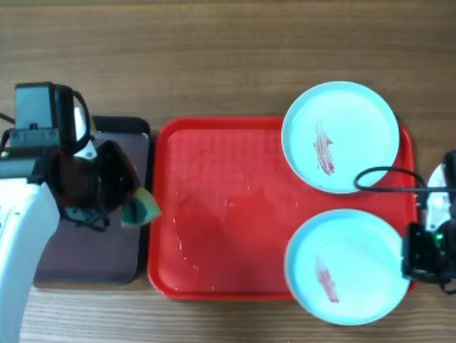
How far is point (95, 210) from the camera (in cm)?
74.1
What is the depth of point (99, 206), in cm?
73.5
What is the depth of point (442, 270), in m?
0.79
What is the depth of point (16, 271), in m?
0.49
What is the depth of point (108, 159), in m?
0.73
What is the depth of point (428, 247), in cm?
78.8
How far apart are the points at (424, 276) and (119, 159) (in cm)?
41.6
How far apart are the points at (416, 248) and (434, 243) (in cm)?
2.6
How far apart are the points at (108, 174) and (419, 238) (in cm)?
40.3
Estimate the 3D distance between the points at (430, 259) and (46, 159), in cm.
48.2
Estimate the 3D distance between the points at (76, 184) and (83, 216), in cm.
13.7
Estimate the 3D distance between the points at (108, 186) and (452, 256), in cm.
42.8
